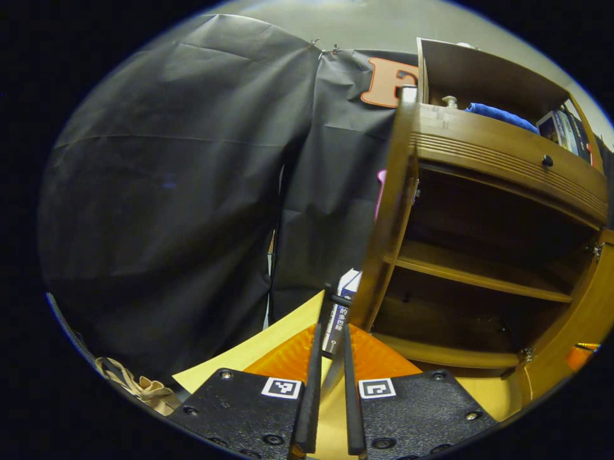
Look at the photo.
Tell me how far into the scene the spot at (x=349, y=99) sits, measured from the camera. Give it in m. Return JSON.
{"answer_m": 0.67}
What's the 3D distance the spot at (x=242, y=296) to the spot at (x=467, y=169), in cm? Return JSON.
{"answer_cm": 78}
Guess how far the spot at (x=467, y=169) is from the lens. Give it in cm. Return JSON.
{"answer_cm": 26}
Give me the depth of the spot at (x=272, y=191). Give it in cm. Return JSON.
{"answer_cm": 63}
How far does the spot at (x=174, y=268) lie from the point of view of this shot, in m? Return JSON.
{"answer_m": 0.45}
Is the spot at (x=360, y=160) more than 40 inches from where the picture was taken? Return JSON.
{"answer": false}
